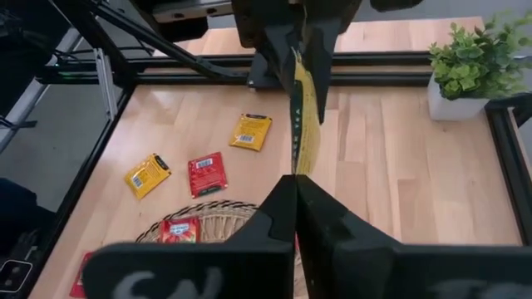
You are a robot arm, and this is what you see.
Of the yellow tea bag @ (x=145, y=177) and the small potted plant @ (x=477, y=75), the shallower in depth is the small potted plant.
The estimated width of the yellow tea bag @ (x=145, y=177) is 7.5 cm.
